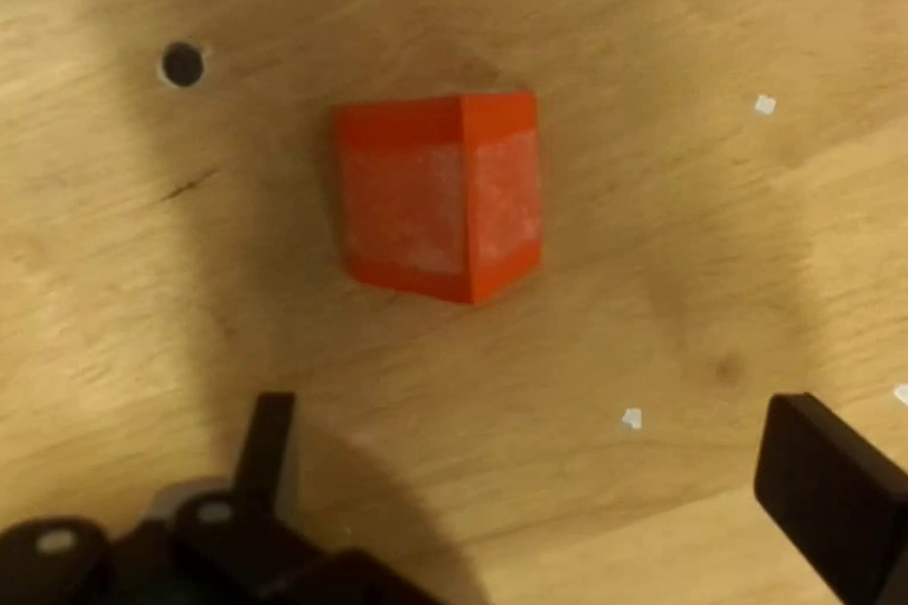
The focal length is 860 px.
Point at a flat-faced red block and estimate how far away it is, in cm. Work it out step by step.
Pixel: (440, 173)
Endpoints: (434, 100), (446, 299)
Apparent size = √((446 - 434)² + (299 - 100)²) = 199 px
Real size ≈ 3.9 cm
Depth = focal length · real size / apparent size = 860 · 3.9 / 199 = 16.9 cm
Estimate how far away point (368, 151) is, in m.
0.183
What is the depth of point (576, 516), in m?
0.227
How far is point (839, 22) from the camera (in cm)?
19.9
